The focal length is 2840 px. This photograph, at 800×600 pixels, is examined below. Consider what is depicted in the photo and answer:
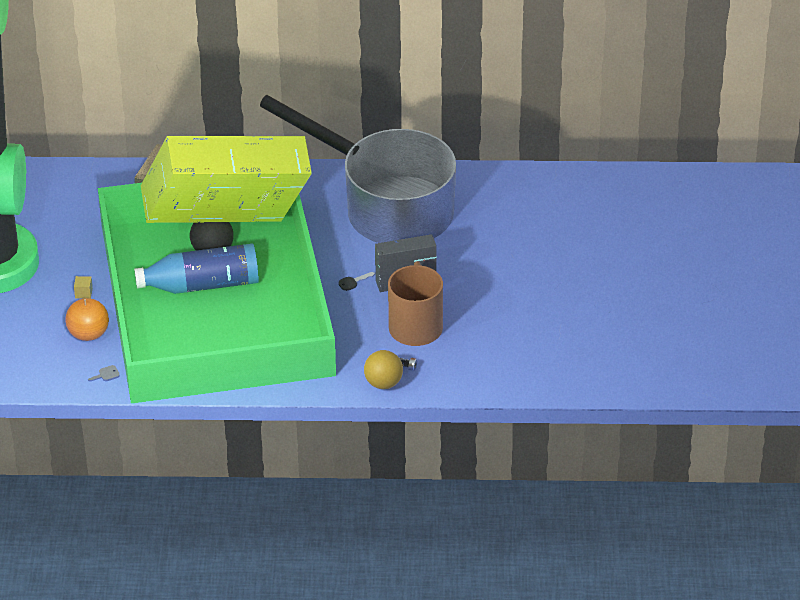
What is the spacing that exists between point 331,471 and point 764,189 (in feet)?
3.928

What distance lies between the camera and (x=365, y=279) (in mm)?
4285

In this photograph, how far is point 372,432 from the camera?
17.069 ft

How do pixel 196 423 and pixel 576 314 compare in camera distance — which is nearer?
pixel 576 314

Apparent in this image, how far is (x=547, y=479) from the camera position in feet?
17.307

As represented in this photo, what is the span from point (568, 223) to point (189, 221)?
0.587 meters

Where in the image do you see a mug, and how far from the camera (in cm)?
[415,305], 412.3 cm

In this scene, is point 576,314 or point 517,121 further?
point 517,121

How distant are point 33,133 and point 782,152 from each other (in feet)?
4.101

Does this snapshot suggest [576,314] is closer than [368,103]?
Yes

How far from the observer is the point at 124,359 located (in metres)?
4.118

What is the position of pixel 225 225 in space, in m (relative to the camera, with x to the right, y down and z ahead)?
(-0.263, -0.112, 4.289)

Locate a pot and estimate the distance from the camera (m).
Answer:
(389, 178), 4.455 m

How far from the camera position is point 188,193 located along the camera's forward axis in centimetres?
417.8

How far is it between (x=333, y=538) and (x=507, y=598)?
0.346 metres

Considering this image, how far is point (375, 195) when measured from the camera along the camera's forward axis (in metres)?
4.284

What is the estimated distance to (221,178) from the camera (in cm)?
415.2

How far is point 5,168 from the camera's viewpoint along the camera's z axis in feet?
13.610

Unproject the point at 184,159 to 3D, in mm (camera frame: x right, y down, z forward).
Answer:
(-313, -204, 4127)
